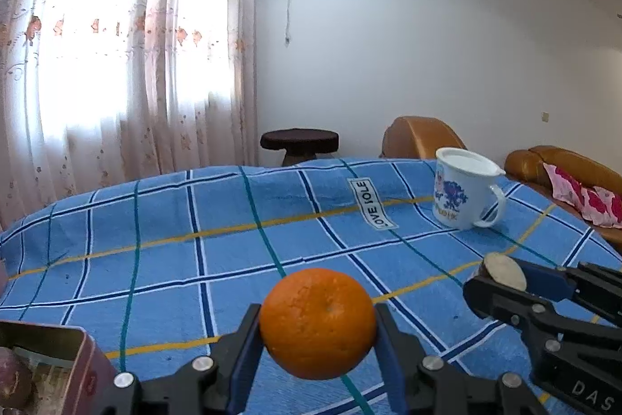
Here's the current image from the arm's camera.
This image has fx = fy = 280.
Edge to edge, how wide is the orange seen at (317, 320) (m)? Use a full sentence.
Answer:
From the image, the width of the orange seen at (317, 320) is estimated at 0.044 m.
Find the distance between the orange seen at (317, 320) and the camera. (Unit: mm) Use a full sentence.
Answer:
The orange seen at (317, 320) has a depth from the camera of 92 mm.
